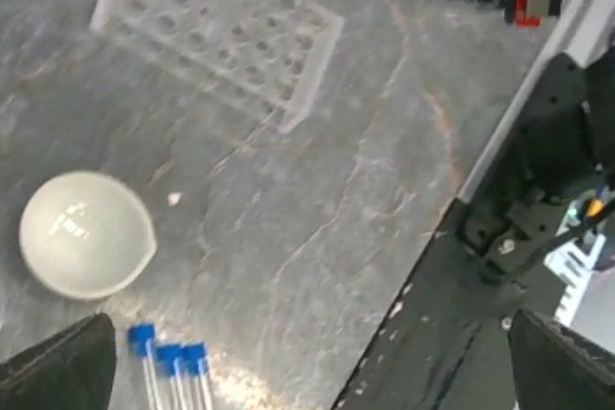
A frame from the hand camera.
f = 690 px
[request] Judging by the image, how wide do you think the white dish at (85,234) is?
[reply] about 3 in
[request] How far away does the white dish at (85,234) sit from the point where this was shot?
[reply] about 14 in
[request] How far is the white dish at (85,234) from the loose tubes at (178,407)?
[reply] about 4 in
